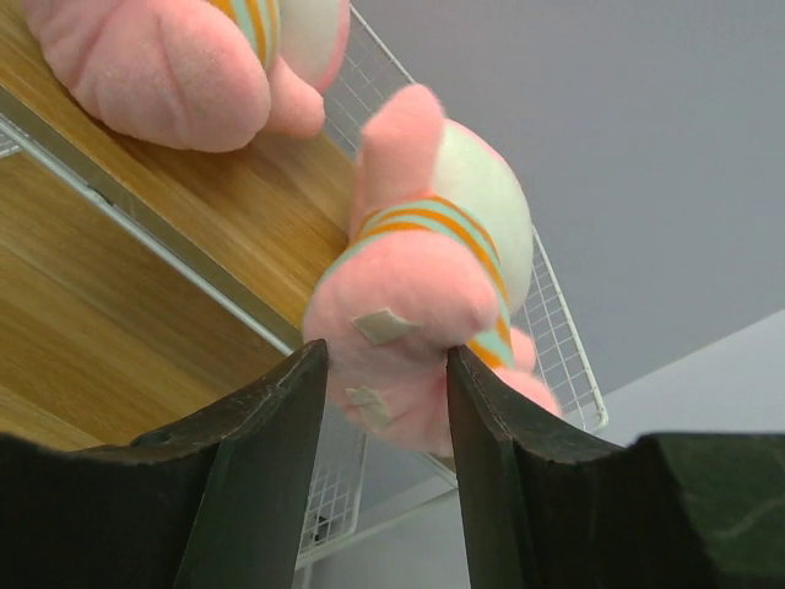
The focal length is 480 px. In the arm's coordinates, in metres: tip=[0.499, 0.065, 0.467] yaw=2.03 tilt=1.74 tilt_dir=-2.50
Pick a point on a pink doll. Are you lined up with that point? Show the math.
Pink doll: at (184, 74)
Where the gripper would land if lowered vertically: (384, 351)
Gap right in the image ~ -0.094 m
Gap up in the image ~ 0.038 m
Image right, in the arm's axes = (cos(yaw), sin(yaw)) = (cos(2.03), sin(2.03)) = (-0.443, 0.896)
Image up, in the arm's axes = (-sin(yaw), cos(yaw)) = (-0.896, -0.443)
Move = gap right * image right + gap up * image up = -0.094 * (-0.443, 0.896) + 0.038 * (-0.896, -0.443) = (0.008, -0.101) m
New position = tip + move = (0.499, 0.065) + (0.008, -0.101) = (0.507, -0.036) m
Length of the move = sqrt(0.008**2 + (-0.101)**2) = 0.101 m
Lined up (within 0.02 m)? 0.101 >= 0.02, so no
